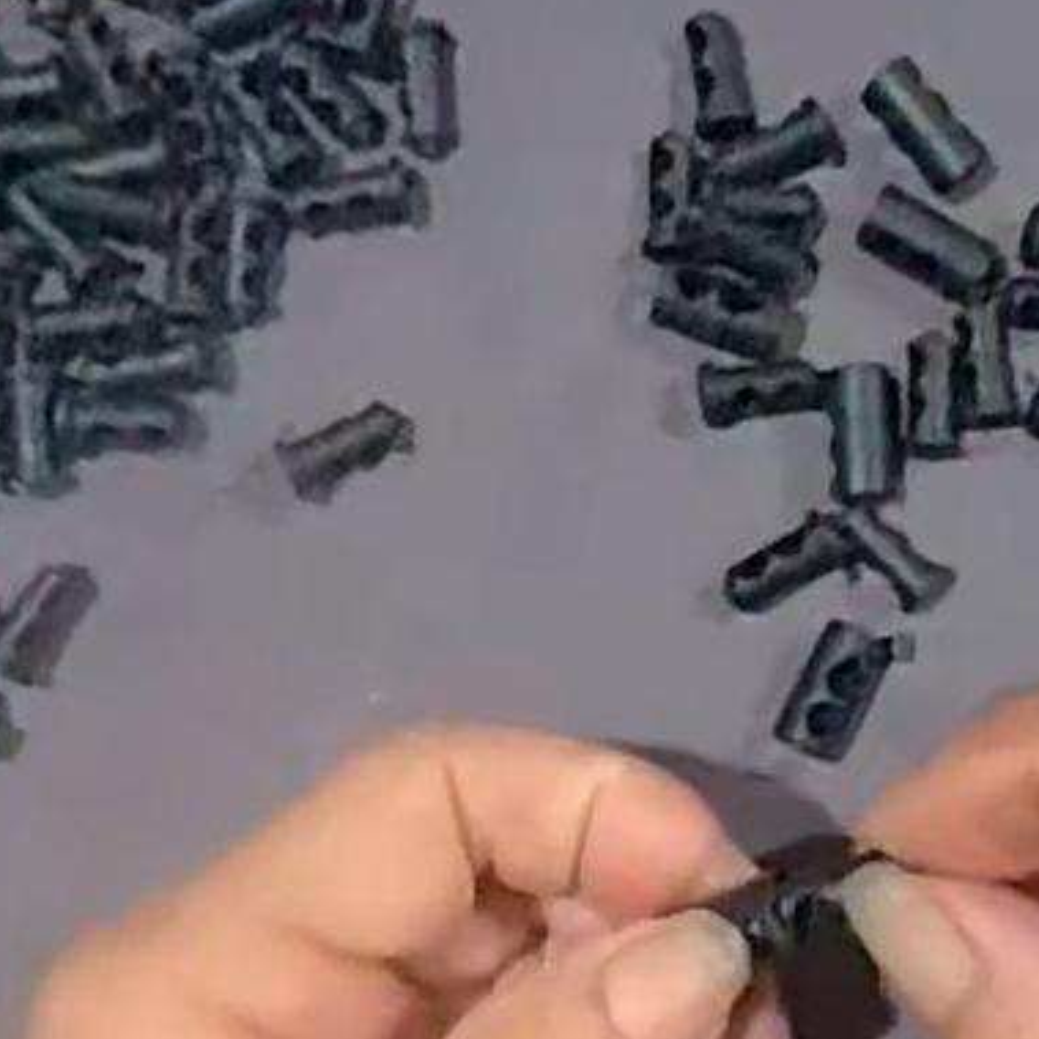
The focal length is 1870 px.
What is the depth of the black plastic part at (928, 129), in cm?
25.6
